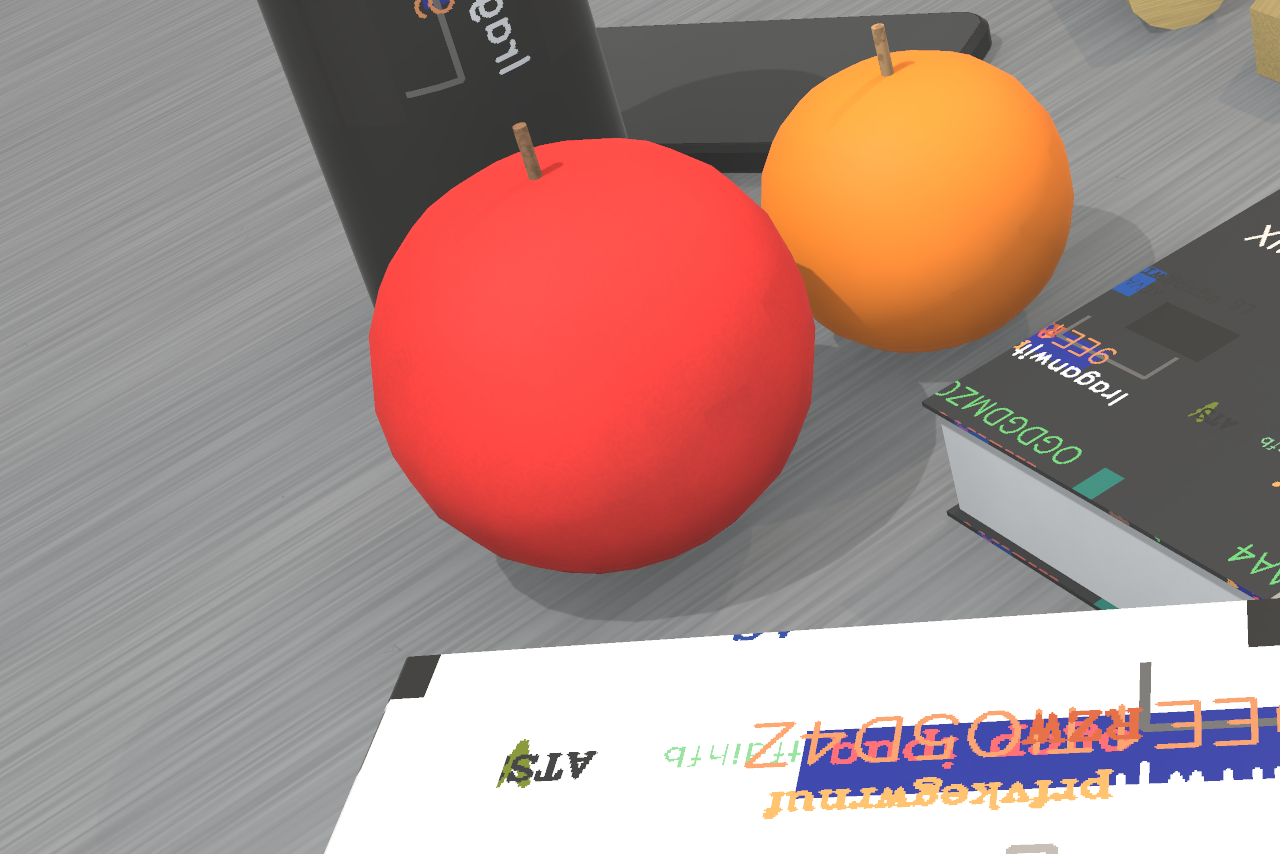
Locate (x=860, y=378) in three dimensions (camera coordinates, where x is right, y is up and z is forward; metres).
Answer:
(0.045, 0.010, 0.443)

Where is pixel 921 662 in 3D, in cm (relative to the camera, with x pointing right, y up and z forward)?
(3.3, -2.8, 25.7)

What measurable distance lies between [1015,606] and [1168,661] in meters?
0.13

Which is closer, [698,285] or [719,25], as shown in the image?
[698,285]

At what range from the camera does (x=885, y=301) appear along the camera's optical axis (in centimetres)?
41.7

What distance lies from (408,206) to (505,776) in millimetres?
220

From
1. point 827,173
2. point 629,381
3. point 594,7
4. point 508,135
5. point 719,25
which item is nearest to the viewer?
point 629,381

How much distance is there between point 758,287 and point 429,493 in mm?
69

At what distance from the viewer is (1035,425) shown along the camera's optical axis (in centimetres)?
37.0

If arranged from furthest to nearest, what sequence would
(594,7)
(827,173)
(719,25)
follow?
(594,7) → (719,25) → (827,173)

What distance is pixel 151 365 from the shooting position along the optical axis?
20.80 inches

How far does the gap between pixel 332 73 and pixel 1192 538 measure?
0.20m

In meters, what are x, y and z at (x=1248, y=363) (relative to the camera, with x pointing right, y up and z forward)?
(0.103, 0.011, 0.369)

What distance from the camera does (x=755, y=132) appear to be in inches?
20.82

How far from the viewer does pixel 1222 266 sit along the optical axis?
396 mm

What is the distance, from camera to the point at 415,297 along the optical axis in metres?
0.38

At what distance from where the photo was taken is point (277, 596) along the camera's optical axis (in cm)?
43.3

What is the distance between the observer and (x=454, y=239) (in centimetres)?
37.8

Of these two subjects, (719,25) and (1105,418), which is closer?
(1105,418)

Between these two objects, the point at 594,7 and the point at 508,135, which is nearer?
the point at 508,135

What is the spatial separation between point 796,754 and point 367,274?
0.26 metres

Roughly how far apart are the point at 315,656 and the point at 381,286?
0.240 ft

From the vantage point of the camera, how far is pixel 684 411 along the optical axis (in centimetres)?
36.7
